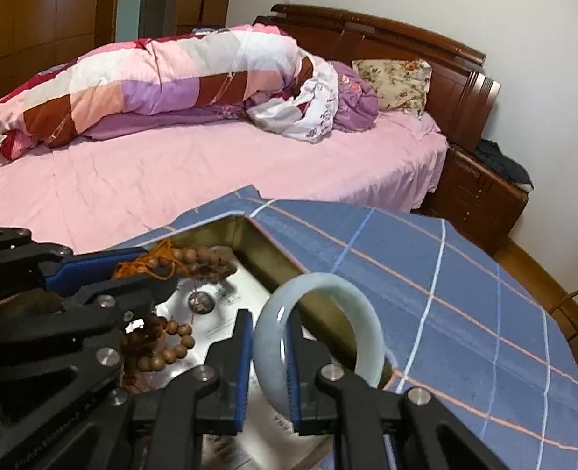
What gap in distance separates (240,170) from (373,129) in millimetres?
764

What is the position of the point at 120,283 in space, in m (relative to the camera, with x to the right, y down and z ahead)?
(-0.066, 0.019, 0.097)

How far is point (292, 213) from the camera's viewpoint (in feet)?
0.928

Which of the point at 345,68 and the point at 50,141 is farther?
the point at 345,68

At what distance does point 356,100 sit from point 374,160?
0.316m

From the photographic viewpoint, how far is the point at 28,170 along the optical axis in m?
0.493

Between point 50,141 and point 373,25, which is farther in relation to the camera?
point 373,25

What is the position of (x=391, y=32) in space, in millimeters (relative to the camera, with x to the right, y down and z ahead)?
(701, -1321, 1441)

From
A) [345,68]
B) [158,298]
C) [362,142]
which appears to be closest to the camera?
[158,298]

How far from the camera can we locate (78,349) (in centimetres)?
6.5

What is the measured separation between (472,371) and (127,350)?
0.250 metres

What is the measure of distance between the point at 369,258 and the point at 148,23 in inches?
133.87

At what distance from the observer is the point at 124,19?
2.125m

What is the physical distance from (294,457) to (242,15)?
3.223 m

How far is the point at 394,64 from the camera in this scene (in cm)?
136.9

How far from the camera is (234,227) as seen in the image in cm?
20.0

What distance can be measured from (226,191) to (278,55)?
0.557m

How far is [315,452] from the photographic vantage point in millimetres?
115

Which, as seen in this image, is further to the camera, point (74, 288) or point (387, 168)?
point (387, 168)

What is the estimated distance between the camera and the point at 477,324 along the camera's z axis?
22.1 cm

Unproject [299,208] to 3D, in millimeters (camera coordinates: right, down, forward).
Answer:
(11, -28, 294)

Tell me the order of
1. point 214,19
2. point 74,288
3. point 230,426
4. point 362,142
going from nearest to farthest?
point 230,426 → point 74,288 → point 362,142 → point 214,19

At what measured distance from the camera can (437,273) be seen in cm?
25.9
